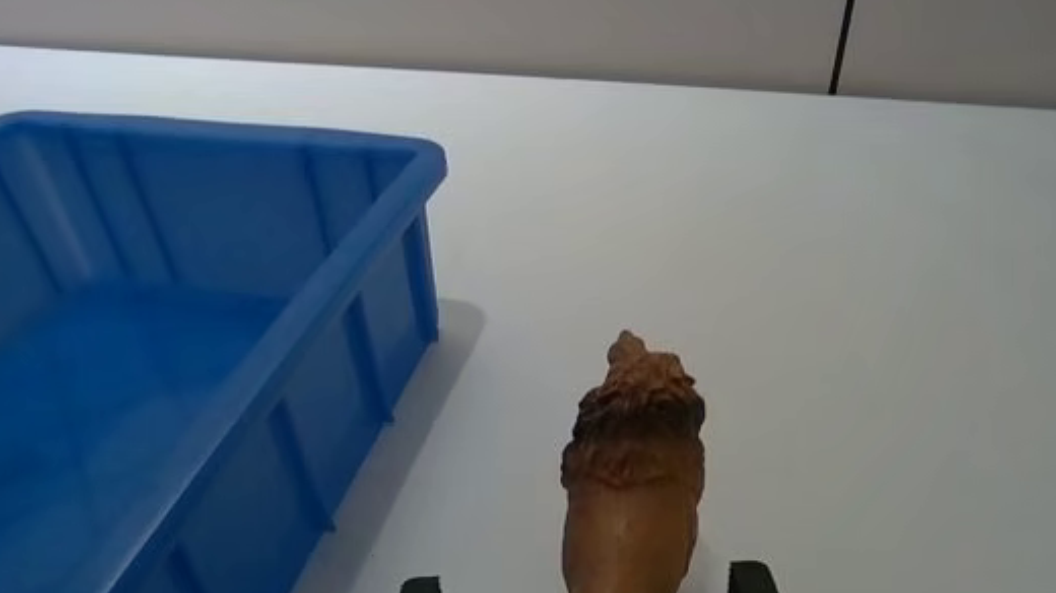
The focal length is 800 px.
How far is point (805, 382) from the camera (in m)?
0.287
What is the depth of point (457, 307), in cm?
32.3
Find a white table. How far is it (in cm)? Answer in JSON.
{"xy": [973, 271], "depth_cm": 33.8}
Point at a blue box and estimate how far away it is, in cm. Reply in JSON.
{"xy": [102, 433], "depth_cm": 26.8}
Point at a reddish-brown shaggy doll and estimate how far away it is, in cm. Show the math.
Position in the image: (628, 494)
Edges: (561, 543), (693, 552)
Apparent size = √((693 - 561)² + (552 - 543)²) = 132 px
Real size ≈ 3.0 cm
Distance from the camera = focal length × real size / apparent size = 800 × 3.0 / 132 = 18.2 cm
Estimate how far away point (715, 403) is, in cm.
27.9
